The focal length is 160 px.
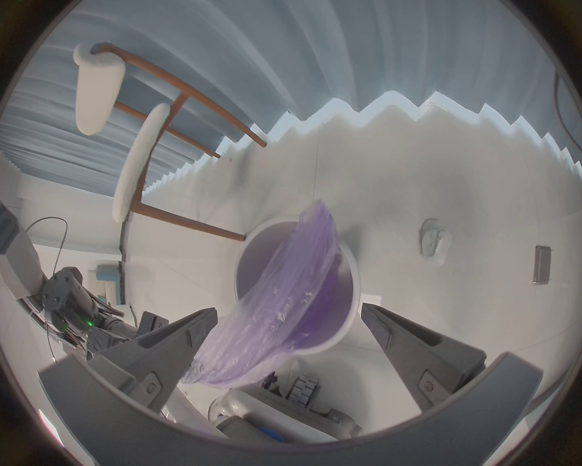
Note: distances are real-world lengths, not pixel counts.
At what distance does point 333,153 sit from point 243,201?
0.409 meters

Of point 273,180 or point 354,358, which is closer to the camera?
point 354,358

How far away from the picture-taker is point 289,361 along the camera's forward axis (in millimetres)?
452

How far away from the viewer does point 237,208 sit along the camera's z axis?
2.216ft

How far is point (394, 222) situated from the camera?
0.380 meters

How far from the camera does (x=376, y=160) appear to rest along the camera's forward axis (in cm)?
42.2

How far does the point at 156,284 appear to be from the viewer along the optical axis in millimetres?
1086

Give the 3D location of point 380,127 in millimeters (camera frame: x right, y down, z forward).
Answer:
(306, -360, 427)

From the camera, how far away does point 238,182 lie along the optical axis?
70.2cm

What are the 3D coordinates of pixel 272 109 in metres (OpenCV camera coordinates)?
(-0.072, -0.508, 0.541)

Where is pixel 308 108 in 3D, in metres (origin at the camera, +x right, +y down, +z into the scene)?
(0.068, -0.457, 0.483)

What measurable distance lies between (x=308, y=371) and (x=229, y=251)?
54.7cm

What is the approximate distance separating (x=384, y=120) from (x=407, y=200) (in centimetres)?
30.6

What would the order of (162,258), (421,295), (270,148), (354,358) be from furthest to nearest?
(162,258), (270,148), (354,358), (421,295)

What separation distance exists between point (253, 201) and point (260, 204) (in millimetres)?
44

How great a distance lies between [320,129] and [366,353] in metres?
0.770

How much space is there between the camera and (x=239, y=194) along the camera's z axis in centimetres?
68.1

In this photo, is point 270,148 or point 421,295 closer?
point 421,295

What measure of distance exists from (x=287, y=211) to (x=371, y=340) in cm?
48.2

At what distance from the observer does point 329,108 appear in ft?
1.719

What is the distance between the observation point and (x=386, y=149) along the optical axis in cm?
41.1

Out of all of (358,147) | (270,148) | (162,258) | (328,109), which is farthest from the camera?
(162,258)

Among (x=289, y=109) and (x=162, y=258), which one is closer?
(x=289, y=109)
